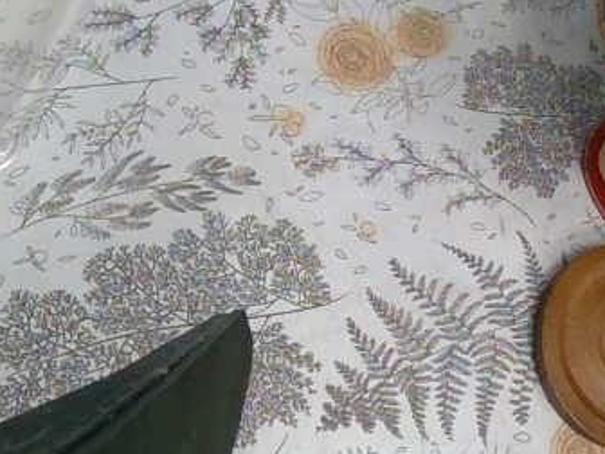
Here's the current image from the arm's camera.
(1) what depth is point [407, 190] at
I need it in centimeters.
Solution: About 39.6 centimetres
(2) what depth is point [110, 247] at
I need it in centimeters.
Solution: About 36.8 centimetres
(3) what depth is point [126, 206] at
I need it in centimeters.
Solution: About 37.3 centimetres
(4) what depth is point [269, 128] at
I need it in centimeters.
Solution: About 39.3 centimetres
